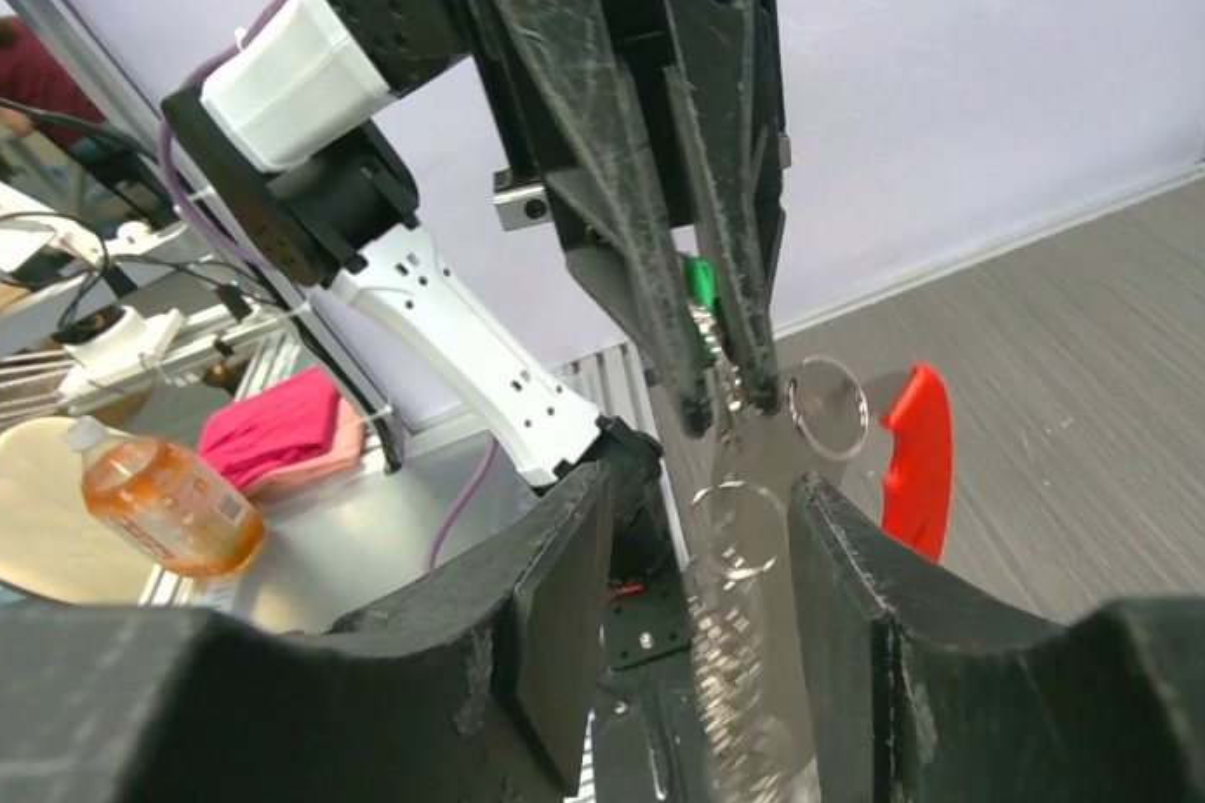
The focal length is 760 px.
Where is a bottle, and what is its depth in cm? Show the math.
Pixel: (155, 492)
Opposite edges: (126, 539), (192, 450)
Apparent size = sqrt((192 - 126)^2 + (539 - 450)^2) = 111 px
True size ≈ 10.0 cm
Depth = focal length * true size / apparent size = 760 * 10.0 / 111 = 68.5 cm
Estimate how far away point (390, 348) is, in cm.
79.7
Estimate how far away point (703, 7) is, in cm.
14.1
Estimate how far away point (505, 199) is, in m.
0.195
